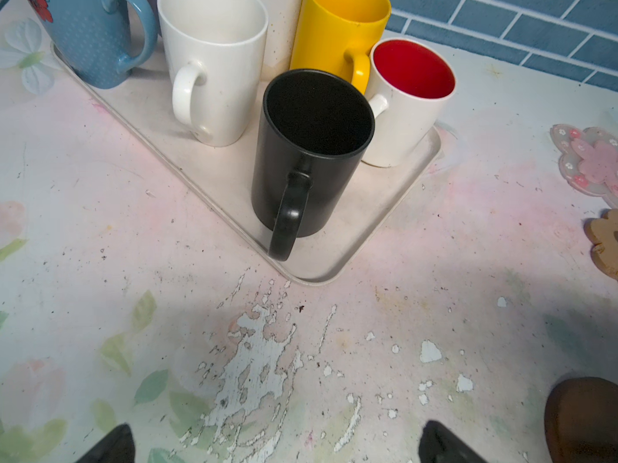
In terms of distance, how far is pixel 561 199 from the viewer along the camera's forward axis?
40.2 centimetres

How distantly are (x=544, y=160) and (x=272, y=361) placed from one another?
436 millimetres

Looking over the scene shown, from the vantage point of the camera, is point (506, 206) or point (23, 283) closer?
point (23, 283)

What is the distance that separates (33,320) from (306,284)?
8.22 inches

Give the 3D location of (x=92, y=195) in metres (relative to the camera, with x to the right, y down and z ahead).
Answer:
(-0.194, -0.030, 0.245)

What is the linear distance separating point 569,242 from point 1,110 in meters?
0.615

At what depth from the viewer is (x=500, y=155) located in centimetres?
41.4

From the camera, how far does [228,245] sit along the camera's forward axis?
0.256 metres

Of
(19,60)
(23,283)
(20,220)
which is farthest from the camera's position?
(19,60)

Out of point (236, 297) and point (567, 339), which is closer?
point (236, 297)

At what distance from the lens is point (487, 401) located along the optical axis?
0.252m

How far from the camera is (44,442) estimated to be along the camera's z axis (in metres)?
0.158

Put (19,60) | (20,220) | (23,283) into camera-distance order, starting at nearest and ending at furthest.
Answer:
(23,283) → (20,220) → (19,60)

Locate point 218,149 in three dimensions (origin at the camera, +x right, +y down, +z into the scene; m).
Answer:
(-0.096, -0.078, 0.302)

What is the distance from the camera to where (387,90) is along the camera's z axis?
0.275 m

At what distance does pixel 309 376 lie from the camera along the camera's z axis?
0.222m

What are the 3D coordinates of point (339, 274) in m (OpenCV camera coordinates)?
(0.024, 0.036, 0.254)

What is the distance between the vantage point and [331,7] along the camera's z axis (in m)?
0.327

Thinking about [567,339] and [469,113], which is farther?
[469,113]

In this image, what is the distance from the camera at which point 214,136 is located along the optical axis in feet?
0.934

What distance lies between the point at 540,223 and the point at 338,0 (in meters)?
0.321

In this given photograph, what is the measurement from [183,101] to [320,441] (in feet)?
0.818

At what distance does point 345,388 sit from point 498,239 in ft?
0.773
